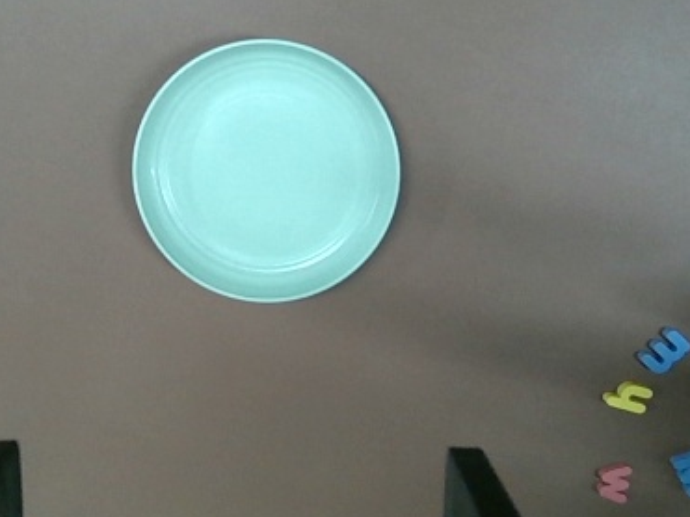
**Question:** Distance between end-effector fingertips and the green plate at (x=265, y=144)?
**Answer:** The fingertips are 15.9 inches from the green plate.

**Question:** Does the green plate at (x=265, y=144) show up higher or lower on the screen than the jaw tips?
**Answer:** The green plate at (x=265, y=144) is higher in the photo.

